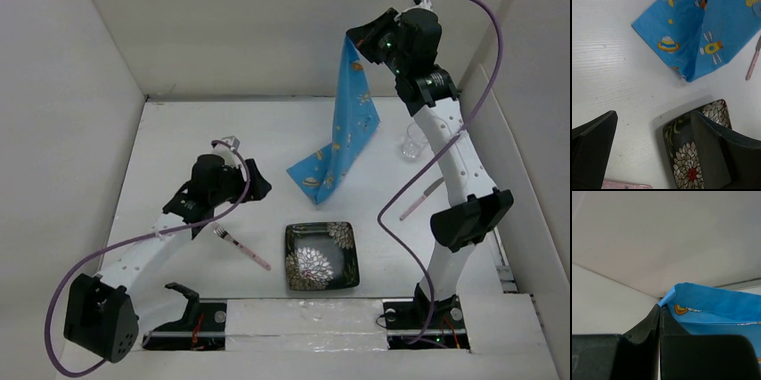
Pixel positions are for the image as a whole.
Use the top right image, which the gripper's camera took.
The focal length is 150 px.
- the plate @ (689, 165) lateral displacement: right 7.2 cm
